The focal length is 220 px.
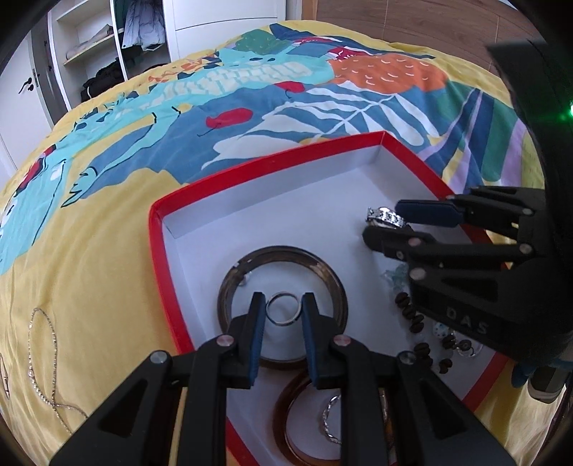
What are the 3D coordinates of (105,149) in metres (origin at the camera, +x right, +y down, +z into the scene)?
(-0.270, -0.140, 0.229)

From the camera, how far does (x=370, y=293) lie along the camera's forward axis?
4.96 inches

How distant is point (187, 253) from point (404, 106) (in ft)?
1.17

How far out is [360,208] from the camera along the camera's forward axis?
0.526ft

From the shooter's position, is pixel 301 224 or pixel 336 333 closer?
pixel 336 333

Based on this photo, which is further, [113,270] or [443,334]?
[113,270]

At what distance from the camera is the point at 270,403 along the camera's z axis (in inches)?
3.65

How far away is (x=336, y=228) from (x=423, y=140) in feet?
0.62

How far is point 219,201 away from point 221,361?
105 millimetres

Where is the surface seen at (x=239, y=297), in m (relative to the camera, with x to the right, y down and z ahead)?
(-0.026, 0.032, 0.124)

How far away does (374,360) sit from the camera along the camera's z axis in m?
0.07

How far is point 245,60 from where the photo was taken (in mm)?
493

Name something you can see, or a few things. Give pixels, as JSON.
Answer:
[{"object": "silver ring", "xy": [282, 308]}]

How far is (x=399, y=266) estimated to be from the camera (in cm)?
13.5

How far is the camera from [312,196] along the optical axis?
0.16 metres

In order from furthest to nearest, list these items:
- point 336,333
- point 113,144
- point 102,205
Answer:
point 113,144
point 102,205
point 336,333

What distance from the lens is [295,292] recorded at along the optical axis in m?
0.13

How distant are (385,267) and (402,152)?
4.10 inches
